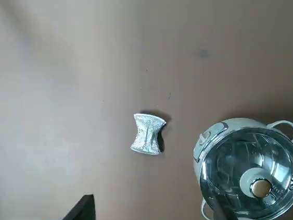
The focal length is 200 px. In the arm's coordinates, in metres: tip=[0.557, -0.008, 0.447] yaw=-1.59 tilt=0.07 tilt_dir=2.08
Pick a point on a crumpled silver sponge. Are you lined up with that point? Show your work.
Crumpled silver sponge: at (147, 135)
Going straight down, the gripper lands at: (174, 121)
Gap right in the image ≈ -0.075 m
Gap up in the image ≈ -0.036 m
Image right, in the arm's axes = (cos(yaw), sin(yaw)) = (cos(-1.59), sin(-1.59)) = (-0.019, -1.000)
Image up, in the arm's axes = (-sin(yaw), cos(yaw)) = (1.000, -0.019)
Move = gap right * image right + gap up * image up = -0.075 * (-0.019, -1.000) + (-0.036) * (1.000, -0.019) = (-0.035, 0.076) m
Target = tip + move = (0.557, -0.008) + (-0.035, 0.076) = (0.522, 0.068) m
Length of the move = sqrt((-0.035)^2 + 0.076^2) = 0.084 m
Lined up (within 0.02 m)? 0.084 >= 0.02, so no
